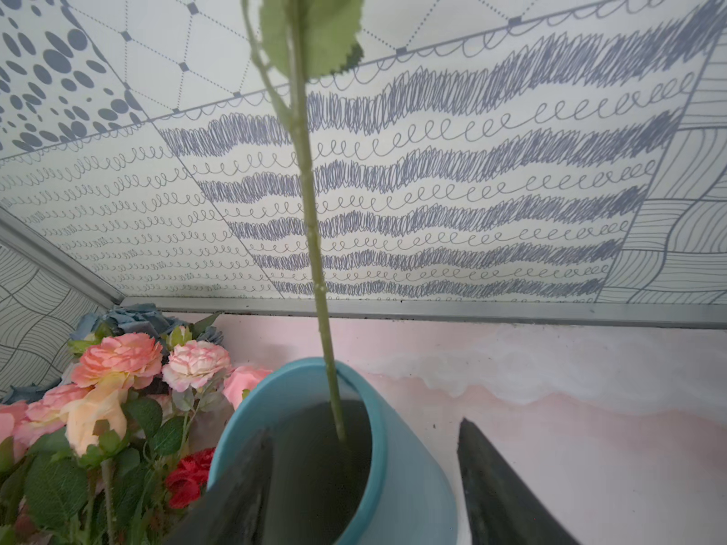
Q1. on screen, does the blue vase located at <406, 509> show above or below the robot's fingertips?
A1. Below.

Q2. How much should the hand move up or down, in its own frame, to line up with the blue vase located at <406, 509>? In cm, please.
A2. 5.0cm down.

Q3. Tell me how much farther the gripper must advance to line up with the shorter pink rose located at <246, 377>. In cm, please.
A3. Approximately 18.2cm.

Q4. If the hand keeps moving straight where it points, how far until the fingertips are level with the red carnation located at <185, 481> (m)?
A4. Approximately 0.104m.

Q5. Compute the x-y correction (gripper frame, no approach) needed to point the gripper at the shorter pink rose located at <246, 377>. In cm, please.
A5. 12.7cm left, 16.0cm down.

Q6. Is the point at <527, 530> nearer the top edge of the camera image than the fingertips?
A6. Nope.

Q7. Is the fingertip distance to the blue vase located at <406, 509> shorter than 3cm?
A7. Nope.

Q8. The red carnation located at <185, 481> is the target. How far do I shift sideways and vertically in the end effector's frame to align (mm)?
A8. 163mm left, 202mm down.

